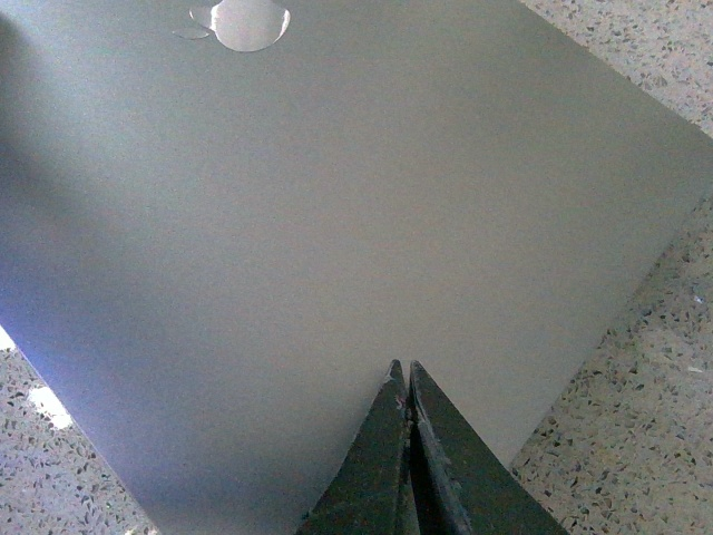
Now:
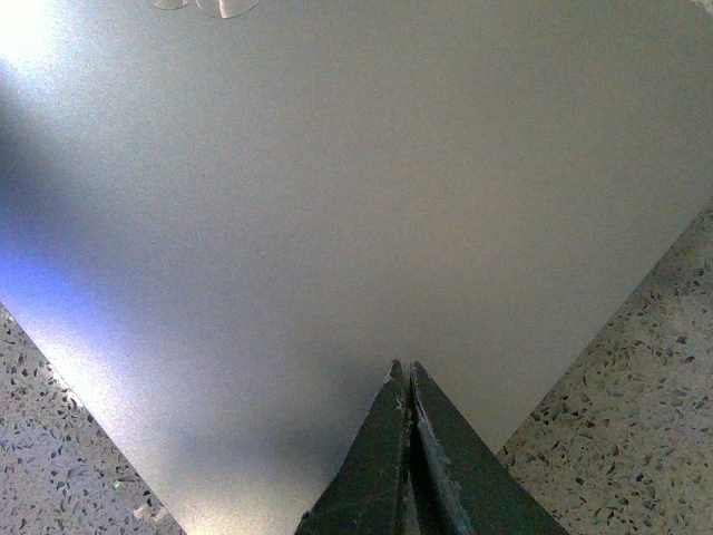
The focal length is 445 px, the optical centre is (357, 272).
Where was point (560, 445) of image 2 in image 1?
[531, 462]
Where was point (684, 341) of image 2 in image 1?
[636, 371]
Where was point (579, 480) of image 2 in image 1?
[547, 493]
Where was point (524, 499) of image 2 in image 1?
on the gripper
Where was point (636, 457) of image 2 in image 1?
[595, 472]
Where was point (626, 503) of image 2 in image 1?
[587, 512]
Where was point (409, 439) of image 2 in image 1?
on the gripper
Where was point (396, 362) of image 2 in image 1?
on the gripper
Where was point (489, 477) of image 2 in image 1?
on the gripper
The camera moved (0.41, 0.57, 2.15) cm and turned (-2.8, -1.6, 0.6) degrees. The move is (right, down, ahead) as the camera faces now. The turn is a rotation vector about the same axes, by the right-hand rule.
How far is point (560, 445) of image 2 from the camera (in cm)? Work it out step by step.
Same point in image 1: (531, 462)
Lens distortion: small
Without the rotation = (531, 462) rotated by (2.8, 1.6, -0.6) degrees = (544, 437)
Disparity in x = 544 - 560 = -16 px
Pixels from centre = 544 - 357 = 187 px
Depth = (focal length · move right - pixels from centre · move ahead) / disparity = (445 · 0.41 - 187 · 2.15) / (-16) = (182.45 - 402.05) / (-16) = -219.6 / (-16) = 13.7 cm
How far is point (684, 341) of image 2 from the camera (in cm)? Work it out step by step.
Same point in image 1: (636, 371)
Lens distortion: small
Without the rotation = (636, 371) rotated by (2.8, 1.6, -0.6) degrees = (652, 347)
Disparity in x = 652 - 684 = -32 px
Pixels from centre = 652 - 357 = 295 px
Depth = (focal length · move right - pixels from centre · move ahead) / disparity = (445 · 0.41 - 295 · 2.15) / (-32) = (182.45 - 634.25) / (-32) = -451.8 / (-32) = 14.1 cm
